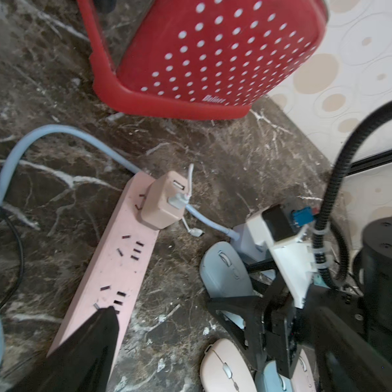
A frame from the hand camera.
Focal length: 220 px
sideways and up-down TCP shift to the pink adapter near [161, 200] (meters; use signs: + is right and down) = (-0.042, -0.002)
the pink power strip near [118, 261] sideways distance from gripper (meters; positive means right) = -0.081
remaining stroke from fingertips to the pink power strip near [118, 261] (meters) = 0.084
